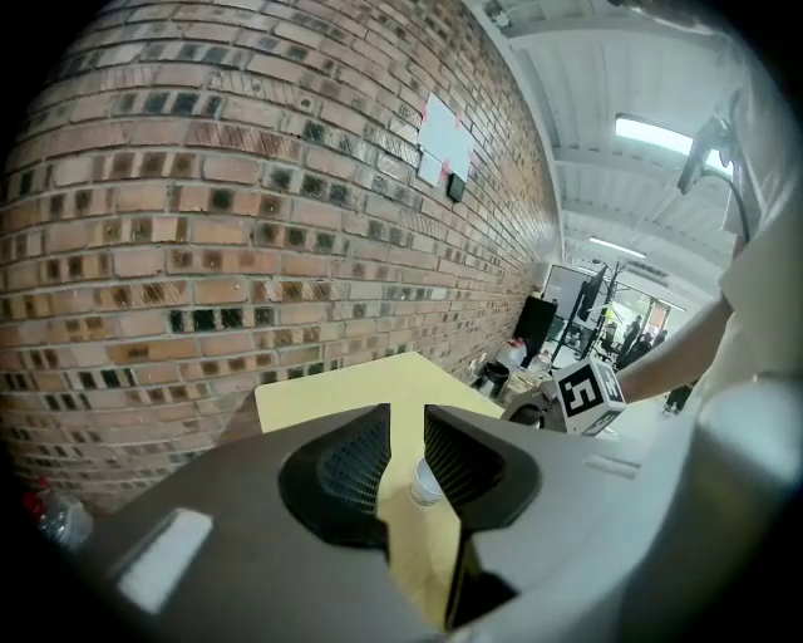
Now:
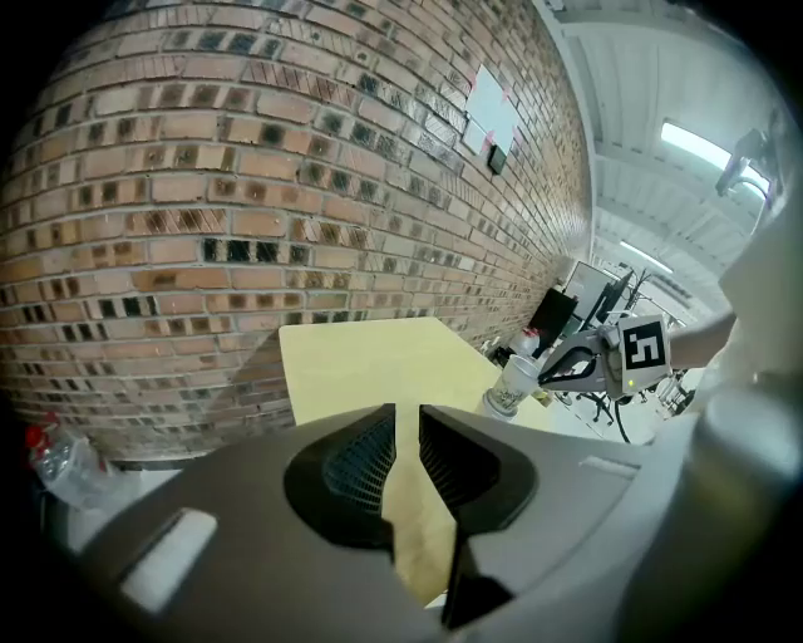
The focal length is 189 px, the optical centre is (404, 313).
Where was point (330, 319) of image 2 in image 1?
[306, 372]
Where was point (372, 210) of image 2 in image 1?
[332, 261]
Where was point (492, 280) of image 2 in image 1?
[468, 303]
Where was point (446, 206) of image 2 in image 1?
[409, 243]
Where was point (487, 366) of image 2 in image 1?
[472, 394]
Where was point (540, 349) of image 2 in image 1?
[528, 358]
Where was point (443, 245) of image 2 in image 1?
[412, 281]
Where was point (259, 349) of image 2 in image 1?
[238, 411]
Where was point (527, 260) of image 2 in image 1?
[500, 276]
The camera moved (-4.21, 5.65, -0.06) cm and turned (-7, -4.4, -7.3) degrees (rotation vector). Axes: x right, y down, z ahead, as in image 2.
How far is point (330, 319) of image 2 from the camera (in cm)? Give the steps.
Match in image 1: (306, 372)
Lens distortion: too large to triangulate
Estimated depth ≈ 54.3 cm
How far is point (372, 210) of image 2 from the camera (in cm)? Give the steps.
Match in image 1: (332, 261)
Lens distortion: too large to triangulate
Estimated depth ≈ 43.9 cm
